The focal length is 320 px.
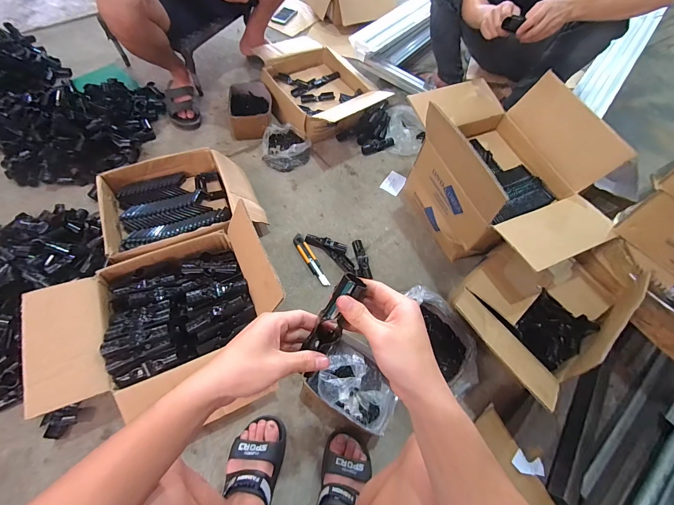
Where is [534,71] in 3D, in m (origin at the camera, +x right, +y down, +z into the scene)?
(0.639, -0.591, 1.050)

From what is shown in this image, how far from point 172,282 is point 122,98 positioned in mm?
876

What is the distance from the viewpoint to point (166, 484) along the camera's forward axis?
13.26 inches

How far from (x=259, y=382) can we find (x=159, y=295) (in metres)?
0.539

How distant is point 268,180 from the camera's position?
1.085 meters

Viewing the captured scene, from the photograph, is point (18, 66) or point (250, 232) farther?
point (18, 66)

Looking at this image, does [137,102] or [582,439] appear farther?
[137,102]

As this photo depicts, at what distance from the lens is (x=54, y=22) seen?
142.6 cm

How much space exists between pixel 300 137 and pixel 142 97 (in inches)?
24.90

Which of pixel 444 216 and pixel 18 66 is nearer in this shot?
pixel 444 216

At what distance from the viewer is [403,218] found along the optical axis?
1.070 m

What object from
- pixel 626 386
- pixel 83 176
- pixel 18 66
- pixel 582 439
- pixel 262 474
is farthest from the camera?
pixel 18 66

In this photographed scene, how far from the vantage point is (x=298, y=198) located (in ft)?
3.472

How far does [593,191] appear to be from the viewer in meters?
1.081

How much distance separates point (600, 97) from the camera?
113.1 centimetres

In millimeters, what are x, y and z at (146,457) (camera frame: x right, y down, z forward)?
(-170, 182, 286)

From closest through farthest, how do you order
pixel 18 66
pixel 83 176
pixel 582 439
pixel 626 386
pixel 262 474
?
pixel 262 474 < pixel 582 439 < pixel 626 386 < pixel 83 176 < pixel 18 66

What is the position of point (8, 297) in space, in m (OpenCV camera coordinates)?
(-0.767, 0.103, 0.730)

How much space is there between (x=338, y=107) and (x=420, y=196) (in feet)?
1.382

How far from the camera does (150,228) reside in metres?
0.878

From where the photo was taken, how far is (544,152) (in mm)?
884

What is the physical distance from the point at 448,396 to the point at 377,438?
52.7cm

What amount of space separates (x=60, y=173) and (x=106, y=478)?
41.71 inches
